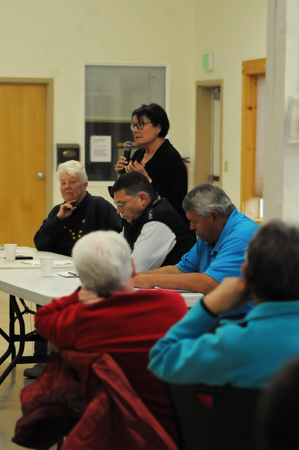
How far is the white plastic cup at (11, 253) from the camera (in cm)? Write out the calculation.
Edges: (10, 243), (10, 261)
Real span across the view ~ 10.4 cm
Span in the image = 261 - 243 = 18 px
Focal length ~ 1130 px
Distance = focal length * real span / span in the image = 1130 * 10.4 / 18 = 652.9 cm
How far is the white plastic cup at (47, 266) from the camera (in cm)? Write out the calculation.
Edges: (47, 256), (46, 276)
Real span across the view ~ 9.7 cm
Span in the image = sqrt((47 - 46)**2 + (276 - 256)**2) = 20 px
Distance = focal length * real span / span in the image = 1130 * 9.7 / 20 = 548.0 cm
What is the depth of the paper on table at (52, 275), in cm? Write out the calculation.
Edges: (34, 274), (59, 275)
Real span across the view ~ 11.9 cm
Span in the image = sqrt((59 - 34)**2 + (275 - 274)**2) = 25 px
Distance = focal length * real span / span in the image = 1130 * 11.9 / 25 = 537.9 cm
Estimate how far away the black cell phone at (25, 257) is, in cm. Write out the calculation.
Edges: (15, 257), (33, 257)
Real span across the view ~ 10.9 cm
Span in the image = 33 - 15 = 18 px
Distance = focal length * real span / span in the image = 1130 * 10.9 / 18 = 684.3 cm
